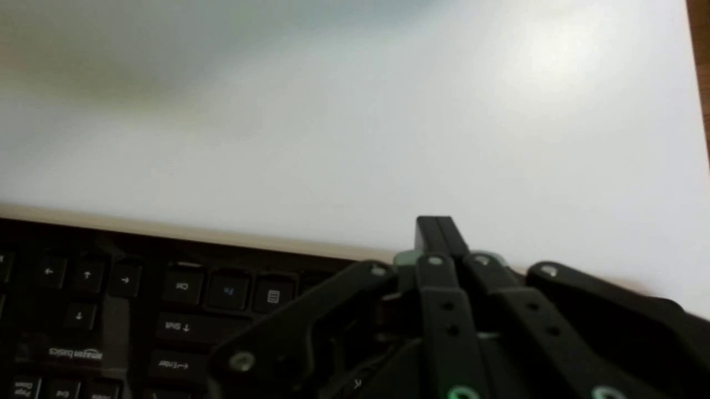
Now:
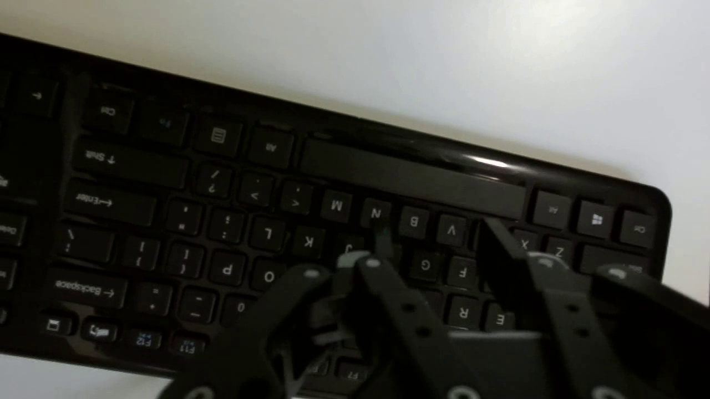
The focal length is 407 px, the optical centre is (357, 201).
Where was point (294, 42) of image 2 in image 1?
[329, 203]
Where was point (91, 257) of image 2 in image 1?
out of view
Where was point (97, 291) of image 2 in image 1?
out of view
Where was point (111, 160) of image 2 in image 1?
[186, 328]
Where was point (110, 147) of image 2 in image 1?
[185, 317]
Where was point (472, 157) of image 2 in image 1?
hidden
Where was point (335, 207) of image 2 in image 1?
hidden
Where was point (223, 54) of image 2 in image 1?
[271, 220]
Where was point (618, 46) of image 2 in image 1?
[613, 174]
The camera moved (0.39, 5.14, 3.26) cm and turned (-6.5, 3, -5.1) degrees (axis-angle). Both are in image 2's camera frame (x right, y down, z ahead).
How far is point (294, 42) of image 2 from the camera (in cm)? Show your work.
Match in image 1: (329, 203)
Lens distortion: small
Without the rotation = (329, 203) rotated by (6.5, -3, 5.1) degrees = (309, 153)
Parallax in y = 153 - 42 = 111 px
Pixels from centre = 153 - 201 = -48 px
Depth = (focal length · move down - pixels from centre · move ahead) / parallax = (407 · 5.14 - (-48) · 3.26) / 111 = (2091.98 - (-156.48)) / 111 = 2248.46 / 111 = 20.3 cm
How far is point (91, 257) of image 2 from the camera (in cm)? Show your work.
Match in image 1: out of view, so can't triangulate
Depth ≈ 17.7 cm
